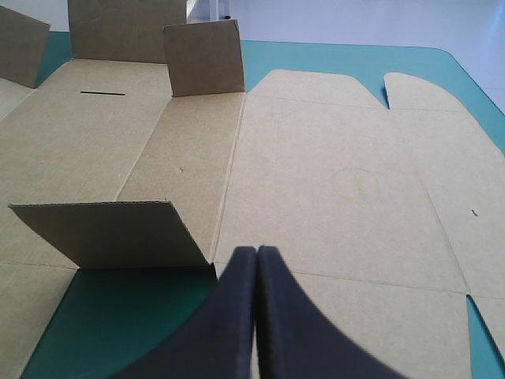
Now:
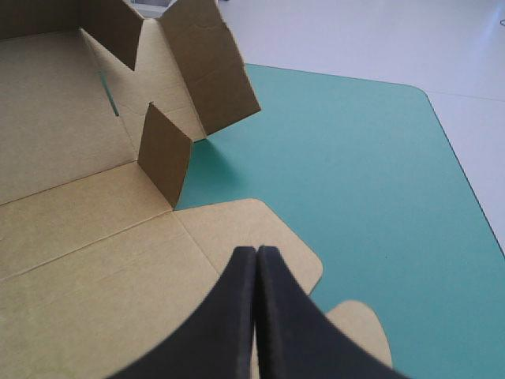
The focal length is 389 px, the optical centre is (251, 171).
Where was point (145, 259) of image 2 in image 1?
hidden
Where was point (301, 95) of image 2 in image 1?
[312, 64]
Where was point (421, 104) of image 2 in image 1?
[447, 63]
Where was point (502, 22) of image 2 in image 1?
out of view
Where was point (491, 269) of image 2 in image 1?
out of view
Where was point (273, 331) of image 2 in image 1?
on the gripper
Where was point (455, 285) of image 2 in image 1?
out of view
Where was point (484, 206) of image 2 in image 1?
out of view
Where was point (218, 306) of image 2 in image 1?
on the gripper
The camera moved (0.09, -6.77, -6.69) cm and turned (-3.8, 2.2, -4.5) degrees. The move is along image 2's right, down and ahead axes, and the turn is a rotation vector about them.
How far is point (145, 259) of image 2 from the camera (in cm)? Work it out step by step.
Same point in image 1: hidden, so can't triangulate
Depth by eye ≈ 37.4 cm
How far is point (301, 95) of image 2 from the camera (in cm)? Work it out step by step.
Same point in image 1: (312, 64)
Lens distortion: small
With the camera's turn undone = (312, 64) rotated by (3.8, -2.2, 4.5) degrees = (307, 41)
Shift in y = 41 − 95 = -54 px
Pixels from centre = 41 − 171 = -130 px
Depth = (focal length × move down − pixels from centre × move ahead) / shift = (389 × (-6.77) − (-130) × (-6.69)) / (-54) = (-2633.53 − 869.7) / (-54) = -3503.23 / (-54) = 64.9 cm
